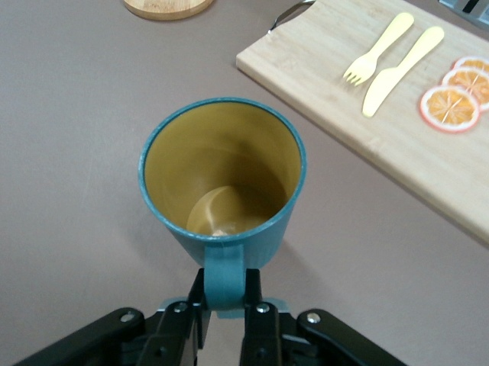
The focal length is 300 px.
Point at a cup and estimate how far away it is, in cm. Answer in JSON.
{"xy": [223, 164], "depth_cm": 22.3}
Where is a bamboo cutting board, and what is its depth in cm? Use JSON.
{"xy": [299, 61], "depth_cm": 34.3}
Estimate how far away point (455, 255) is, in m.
0.260
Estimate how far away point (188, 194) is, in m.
0.225
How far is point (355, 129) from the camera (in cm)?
30.2
